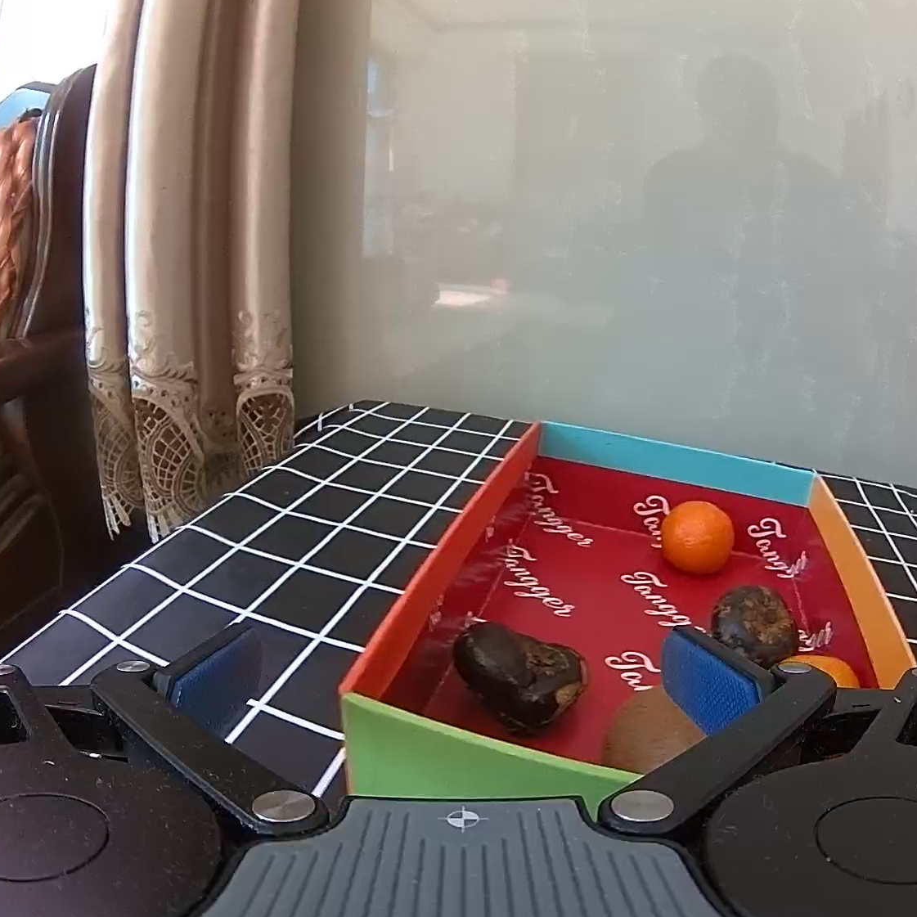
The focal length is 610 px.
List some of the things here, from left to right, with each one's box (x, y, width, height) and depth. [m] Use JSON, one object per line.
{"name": "dark brown potato", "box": [453, 622, 136, 112], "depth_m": 0.181}
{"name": "light brown potato", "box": [602, 687, 102, 87], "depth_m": 0.149}
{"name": "orange fruit", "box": [660, 501, 75, 74], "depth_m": 0.282}
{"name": "dark brown potato", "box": [710, 586, 89, 82], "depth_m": 0.218}

